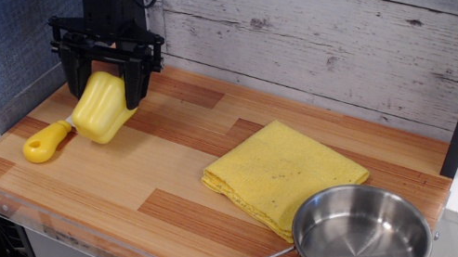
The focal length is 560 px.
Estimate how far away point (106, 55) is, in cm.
49.5
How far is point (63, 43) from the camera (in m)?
0.492
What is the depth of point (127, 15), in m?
0.492
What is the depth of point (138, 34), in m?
0.483
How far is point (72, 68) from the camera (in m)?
0.500
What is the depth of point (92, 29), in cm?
47.6
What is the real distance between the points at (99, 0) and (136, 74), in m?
0.067
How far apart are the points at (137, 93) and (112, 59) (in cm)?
3.6
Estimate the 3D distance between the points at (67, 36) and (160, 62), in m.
0.085
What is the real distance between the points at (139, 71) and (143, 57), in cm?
1.2
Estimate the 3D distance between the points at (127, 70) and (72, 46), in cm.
5.5
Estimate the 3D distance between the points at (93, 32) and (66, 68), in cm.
4.6
